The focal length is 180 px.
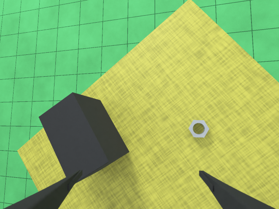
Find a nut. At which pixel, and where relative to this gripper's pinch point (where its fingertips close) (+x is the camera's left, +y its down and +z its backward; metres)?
(204, 132), offset (-0.095, -0.022, -0.100)

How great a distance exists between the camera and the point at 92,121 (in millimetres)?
248

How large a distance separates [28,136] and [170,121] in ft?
0.93

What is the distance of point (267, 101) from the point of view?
0.26 m

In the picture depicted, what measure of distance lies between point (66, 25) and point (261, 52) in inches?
14.01

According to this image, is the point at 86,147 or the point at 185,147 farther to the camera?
the point at 185,147

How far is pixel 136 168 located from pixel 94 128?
0.11 meters

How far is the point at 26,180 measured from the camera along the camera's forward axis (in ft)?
1.15

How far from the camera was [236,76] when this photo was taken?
0.903 ft

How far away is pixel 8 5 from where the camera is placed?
1.354 ft

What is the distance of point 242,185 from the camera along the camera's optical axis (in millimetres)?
258

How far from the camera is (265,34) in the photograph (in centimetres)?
27.2

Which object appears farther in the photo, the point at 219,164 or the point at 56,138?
the point at 219,164

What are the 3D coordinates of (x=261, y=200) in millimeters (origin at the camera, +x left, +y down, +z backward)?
(-171, 135, -250)

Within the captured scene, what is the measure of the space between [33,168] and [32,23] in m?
0.30

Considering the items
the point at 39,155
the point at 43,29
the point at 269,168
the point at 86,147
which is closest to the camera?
the point at 86,147

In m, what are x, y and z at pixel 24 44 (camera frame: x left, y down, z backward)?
(0.249, -0.129, -0.388)

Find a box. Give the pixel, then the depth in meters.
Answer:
[82,135], 0.235 meters

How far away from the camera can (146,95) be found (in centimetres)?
30.8
